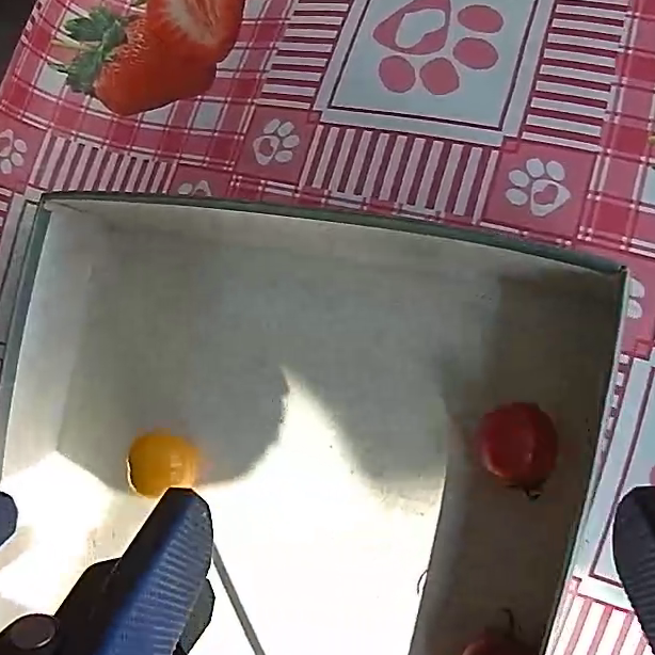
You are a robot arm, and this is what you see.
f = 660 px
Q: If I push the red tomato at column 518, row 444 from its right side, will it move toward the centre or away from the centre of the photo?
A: toward the centre
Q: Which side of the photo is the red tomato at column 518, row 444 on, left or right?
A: right
